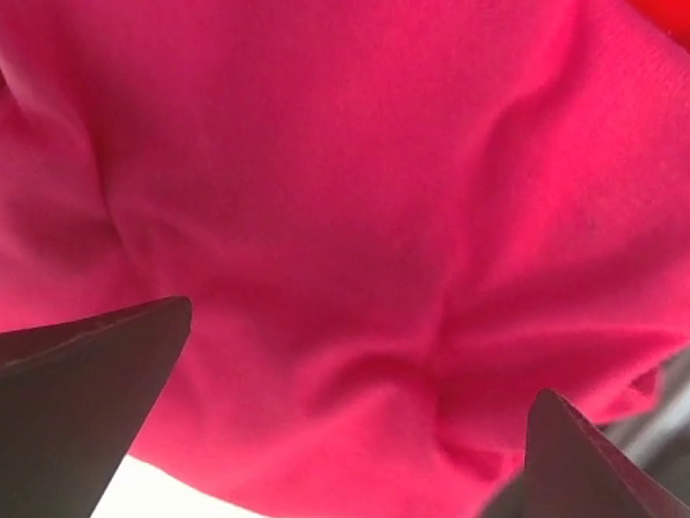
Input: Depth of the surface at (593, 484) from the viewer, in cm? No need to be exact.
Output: 10 cm
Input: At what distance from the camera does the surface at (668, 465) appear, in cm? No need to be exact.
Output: 27 cm
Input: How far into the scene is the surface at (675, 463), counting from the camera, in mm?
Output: 271 mm
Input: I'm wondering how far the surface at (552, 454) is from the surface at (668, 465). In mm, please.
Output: 199 mm
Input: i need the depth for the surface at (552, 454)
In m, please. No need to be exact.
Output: 0.12 m
